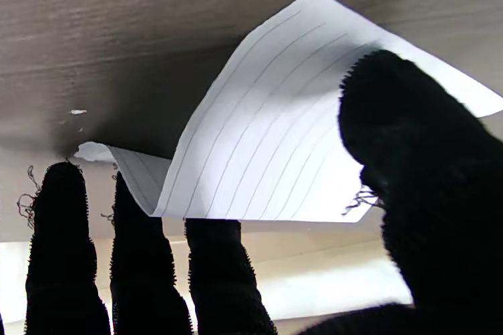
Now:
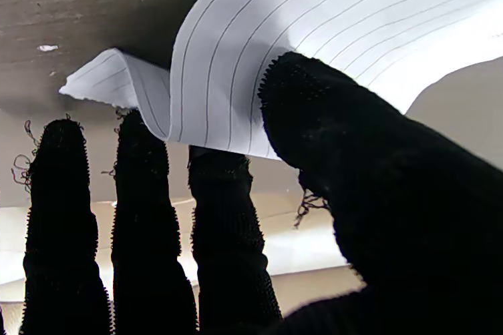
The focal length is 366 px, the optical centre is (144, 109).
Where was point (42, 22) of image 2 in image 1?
[73, 94]
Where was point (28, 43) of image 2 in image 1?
[60, 109]
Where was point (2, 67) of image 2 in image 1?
[37, 126]
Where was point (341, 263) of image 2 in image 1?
hidden
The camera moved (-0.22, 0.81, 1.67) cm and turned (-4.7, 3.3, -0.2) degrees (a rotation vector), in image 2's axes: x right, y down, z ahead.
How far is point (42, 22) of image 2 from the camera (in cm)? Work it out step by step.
Same point in image 1: (73, 94)
Lens distortion: small
Without the rotation = (73, 94) rotated by (4.7, -3.3, 0.2) degrees = (50, 63)
Parallax in y = 63 − 22 = 41 px
Pixels from centre = 63 − 109 = -46 px
Depth = (focal length × move down − pixels from centre × move ahead) ÷ parallax = (366 × 0.81 − (-46) × 1.67) ÷ 41 = (296.46 − (-76.82)) ÷ 41 = 373.28 ÷ 41 = 9.1 cm
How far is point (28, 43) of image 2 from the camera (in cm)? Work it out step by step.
Same point in image 1: (60, 109)
Lens distortion: small
Without the rotation = (60, 109) rotated by (4.7, -3.3, 0.2) degrees = (37, 78)
Parallax in y = 78 − 43 = 35 px
Pixels from centre = 78 − 109 = -31 px
Depth = (focal length × move down − pixels from centre × move ahead) ÷ parallax = (366 × 0.81 − (-31) × 1.67) ÷ 35 = (296.46 − (-51.77)) ÷ 35 = 348.23 ÷ 35 = 9.9 cm
